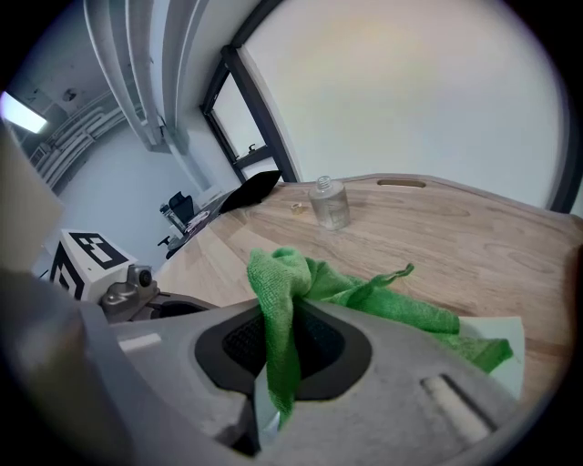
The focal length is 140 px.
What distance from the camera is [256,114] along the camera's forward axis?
0.795 m

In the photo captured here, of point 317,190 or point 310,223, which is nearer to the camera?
point 317,190

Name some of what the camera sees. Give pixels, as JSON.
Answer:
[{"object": "sheet", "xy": [496, 332]}, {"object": "cloth", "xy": [364, 291]}]

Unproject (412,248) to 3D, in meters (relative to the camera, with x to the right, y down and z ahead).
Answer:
(0.174, 0.025, 0.157)

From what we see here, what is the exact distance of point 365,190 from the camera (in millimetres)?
310

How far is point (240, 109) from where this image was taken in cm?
94.1

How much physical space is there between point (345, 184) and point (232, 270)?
1.234 ft

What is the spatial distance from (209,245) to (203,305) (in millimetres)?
361

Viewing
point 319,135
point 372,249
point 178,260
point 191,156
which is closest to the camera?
point 372,249

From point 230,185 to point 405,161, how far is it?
5.881ft

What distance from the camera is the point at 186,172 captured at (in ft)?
5.742

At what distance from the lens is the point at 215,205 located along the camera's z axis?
105.8 centimetres

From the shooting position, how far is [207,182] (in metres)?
1.934

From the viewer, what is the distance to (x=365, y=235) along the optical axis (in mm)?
214

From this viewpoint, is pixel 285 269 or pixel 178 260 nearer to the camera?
pixel 285 269

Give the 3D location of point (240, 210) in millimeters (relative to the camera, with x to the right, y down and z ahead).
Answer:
(-215, -89, 576)

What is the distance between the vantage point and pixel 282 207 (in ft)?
1.390

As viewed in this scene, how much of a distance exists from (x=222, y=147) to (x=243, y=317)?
6.331 ft
